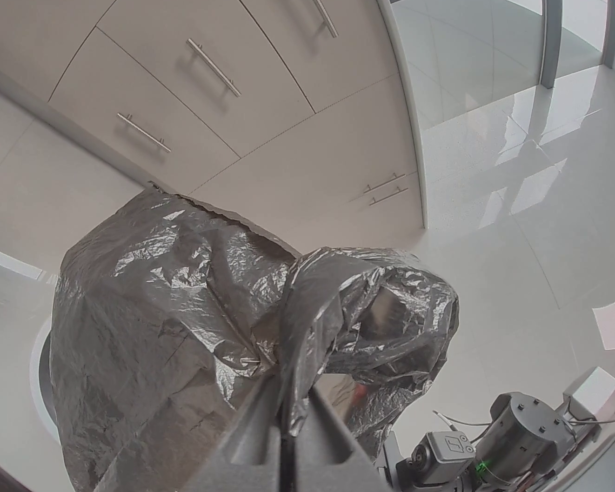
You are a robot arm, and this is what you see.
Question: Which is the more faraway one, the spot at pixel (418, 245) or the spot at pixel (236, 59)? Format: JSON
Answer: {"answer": "spot at pixel (418, 245)"}

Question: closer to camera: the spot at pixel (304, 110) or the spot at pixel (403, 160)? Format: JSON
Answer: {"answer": "spot at pixel (304, 110)"}

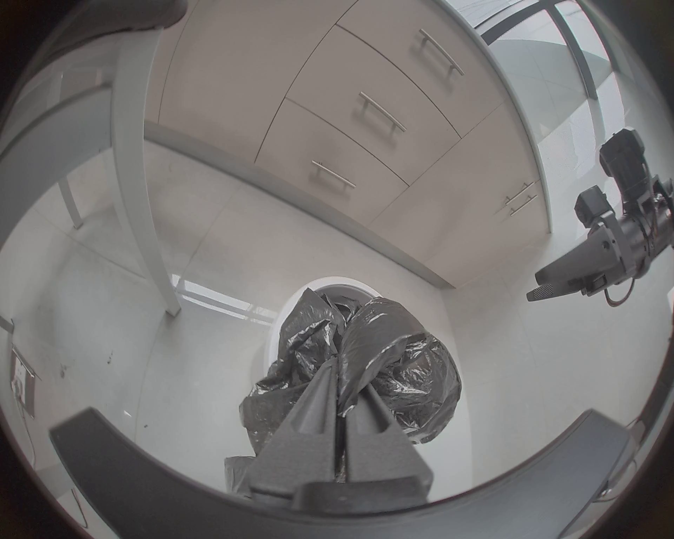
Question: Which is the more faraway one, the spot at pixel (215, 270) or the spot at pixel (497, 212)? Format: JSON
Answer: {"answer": "spot at pixel (497, 212)"}

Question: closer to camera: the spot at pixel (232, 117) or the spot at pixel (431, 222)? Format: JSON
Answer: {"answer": "spot at pixel (232, 117)"}

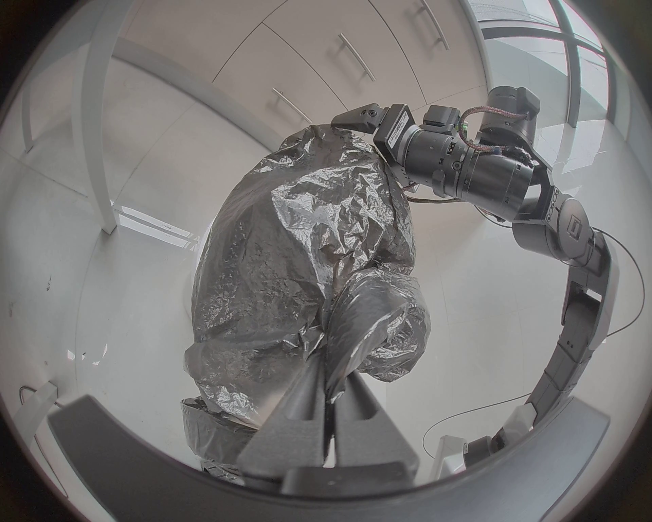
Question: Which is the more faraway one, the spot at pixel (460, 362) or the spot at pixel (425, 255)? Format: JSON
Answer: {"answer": "spot at pixel (425, 255)"}

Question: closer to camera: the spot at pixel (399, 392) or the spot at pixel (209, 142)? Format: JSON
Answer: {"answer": "spot at pixel (209, 142)"}

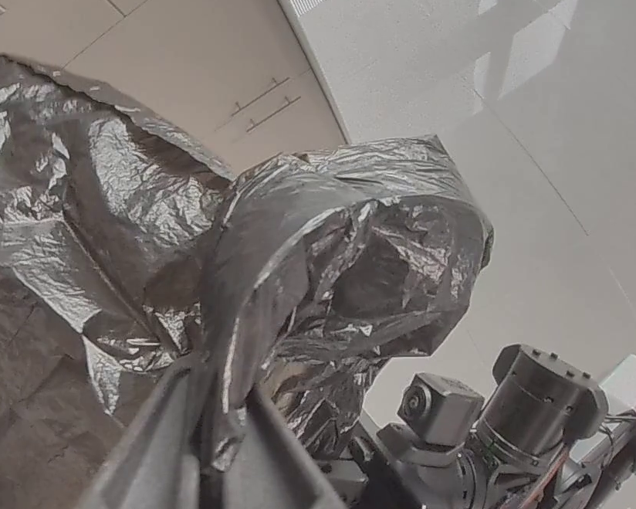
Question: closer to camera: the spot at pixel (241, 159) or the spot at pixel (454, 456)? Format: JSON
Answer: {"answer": "spot at pixel (454, 456)"}

